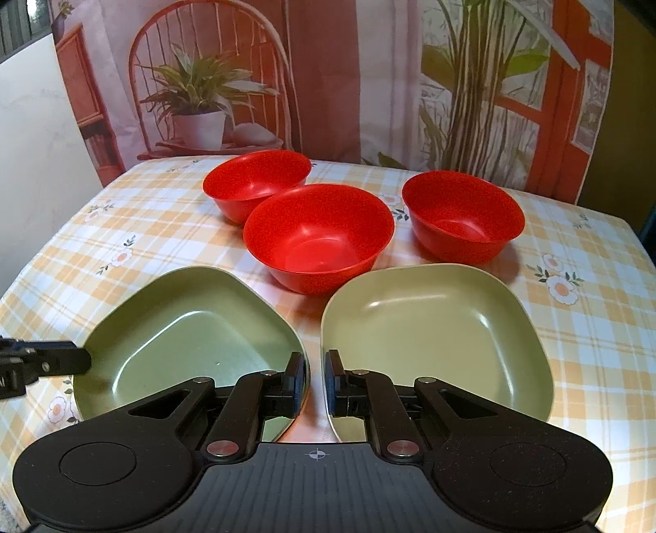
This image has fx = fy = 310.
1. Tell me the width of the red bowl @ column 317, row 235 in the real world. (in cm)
roughly 11.5 centimeters
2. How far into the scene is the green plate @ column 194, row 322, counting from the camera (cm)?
roughly 20.8 centimeters
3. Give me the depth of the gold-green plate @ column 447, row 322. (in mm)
roughly 218 millimeters
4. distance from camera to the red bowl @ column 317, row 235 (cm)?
roughly 29.5 centimeters
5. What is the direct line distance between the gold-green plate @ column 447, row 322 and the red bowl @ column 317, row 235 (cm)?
roughly 14.7 centimeters
